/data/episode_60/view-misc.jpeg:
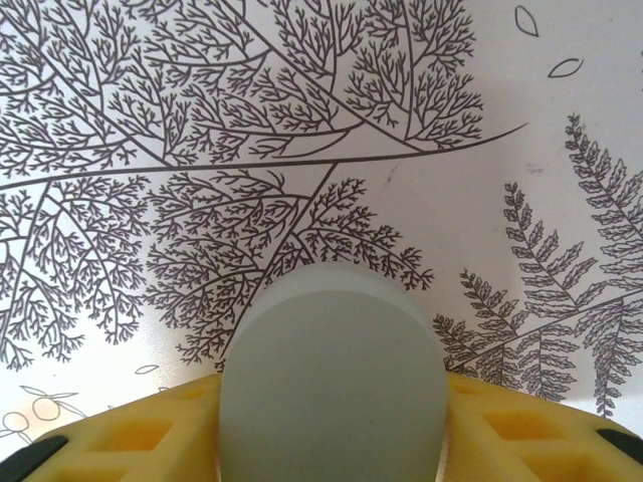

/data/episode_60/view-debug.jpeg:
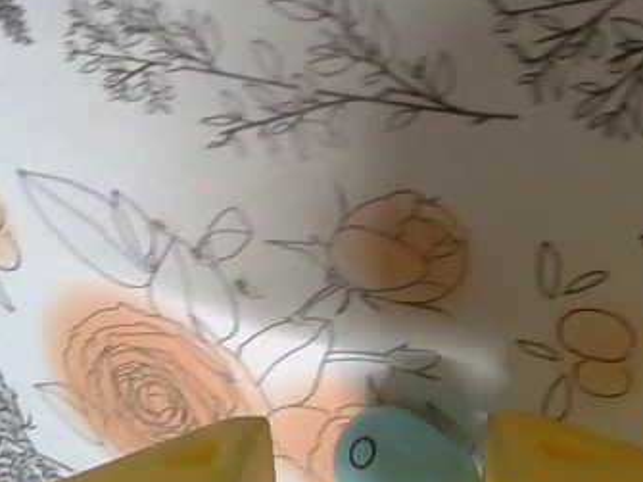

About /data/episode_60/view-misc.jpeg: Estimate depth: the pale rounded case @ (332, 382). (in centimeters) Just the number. 7.0
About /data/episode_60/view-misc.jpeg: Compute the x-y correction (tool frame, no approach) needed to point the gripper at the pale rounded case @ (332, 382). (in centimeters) 0.0 to the right, 2.0 up
